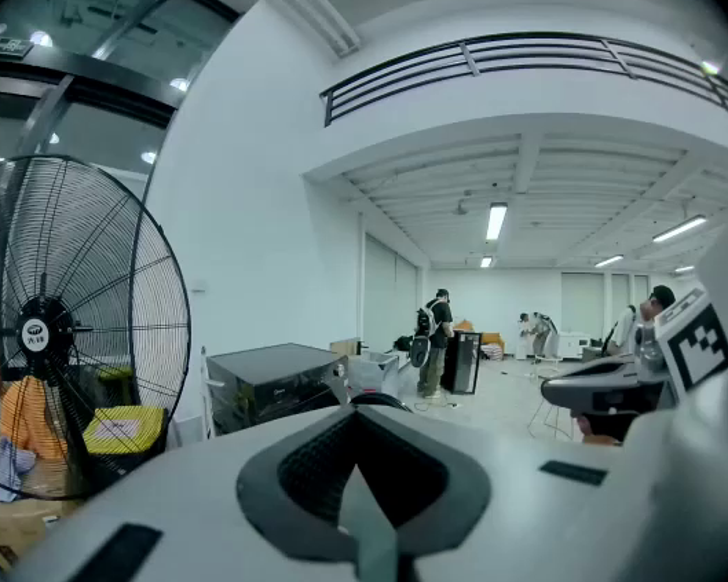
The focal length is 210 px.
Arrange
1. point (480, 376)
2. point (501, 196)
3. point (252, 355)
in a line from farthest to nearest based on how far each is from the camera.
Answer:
point (480, 376)
point (501, 196)
point (252, 355)

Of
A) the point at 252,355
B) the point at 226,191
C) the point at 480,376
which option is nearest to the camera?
the point at 252,355

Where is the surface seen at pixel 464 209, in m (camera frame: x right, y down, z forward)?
(1.123, -0.910, 2.148)

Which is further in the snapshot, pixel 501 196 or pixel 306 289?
pixel 501 196

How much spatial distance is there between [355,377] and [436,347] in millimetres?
1269

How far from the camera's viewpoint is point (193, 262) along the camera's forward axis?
91.3 cm

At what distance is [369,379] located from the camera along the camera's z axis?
78.83 inches

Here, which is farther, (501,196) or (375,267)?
(375,267)

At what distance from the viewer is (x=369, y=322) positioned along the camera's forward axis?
3.126 meters

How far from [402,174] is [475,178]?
810mm

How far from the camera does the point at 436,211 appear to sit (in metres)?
2.936

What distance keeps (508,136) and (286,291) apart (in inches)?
87.87

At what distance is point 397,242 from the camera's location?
3890 mm

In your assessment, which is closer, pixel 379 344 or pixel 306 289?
pixel 306 289

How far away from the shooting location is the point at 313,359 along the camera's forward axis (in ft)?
2.809

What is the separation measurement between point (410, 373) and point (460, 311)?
2707mm

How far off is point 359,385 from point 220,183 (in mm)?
2118

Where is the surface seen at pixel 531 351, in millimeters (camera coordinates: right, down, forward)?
(4523, 1552, 4643)

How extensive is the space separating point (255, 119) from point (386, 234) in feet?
8.407

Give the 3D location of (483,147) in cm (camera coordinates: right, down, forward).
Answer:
(108.3, -128.7, 154.6)

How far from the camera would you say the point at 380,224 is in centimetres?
314.9

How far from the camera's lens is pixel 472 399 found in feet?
8.819

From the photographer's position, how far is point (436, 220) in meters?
3.271
